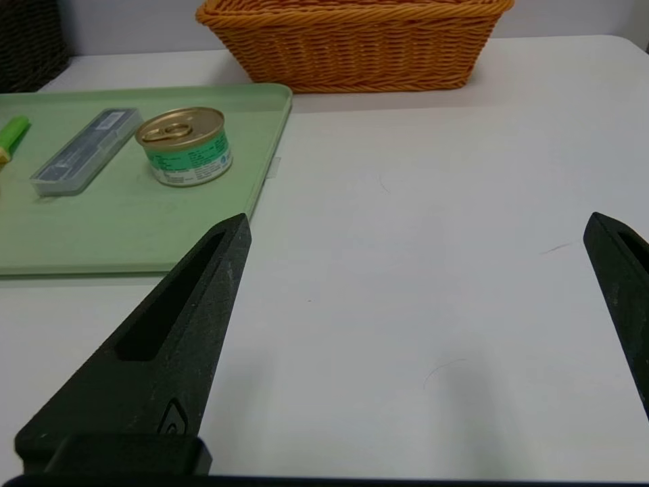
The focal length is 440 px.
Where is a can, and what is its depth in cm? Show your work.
Pixel: (184, 145)
Opposite edges: (146, 156), (227, 138)
Apparent size = √((227 - 146)² + (156 - 138)²) = 83 px
Physical size ≈ 5.8 cm
Distance = focal length × physical size / apparent size = 440 × 5.8 / 83 = 30.7 cm
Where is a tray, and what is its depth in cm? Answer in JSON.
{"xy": [111, 230], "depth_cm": 30.0}
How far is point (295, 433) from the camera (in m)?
0.190
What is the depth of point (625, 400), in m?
0.194
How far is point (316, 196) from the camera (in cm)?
32.1
